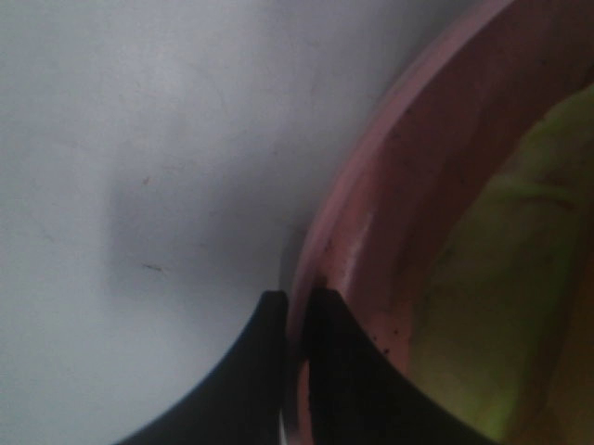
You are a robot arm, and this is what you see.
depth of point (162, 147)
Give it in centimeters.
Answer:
It's 12.0 centimeters away.
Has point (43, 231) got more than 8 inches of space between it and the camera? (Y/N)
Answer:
N
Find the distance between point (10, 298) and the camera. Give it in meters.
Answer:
It's about 0.134 meters away.
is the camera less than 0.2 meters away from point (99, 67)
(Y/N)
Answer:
Y
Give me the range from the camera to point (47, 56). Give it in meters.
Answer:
0.112 meters from the camera.
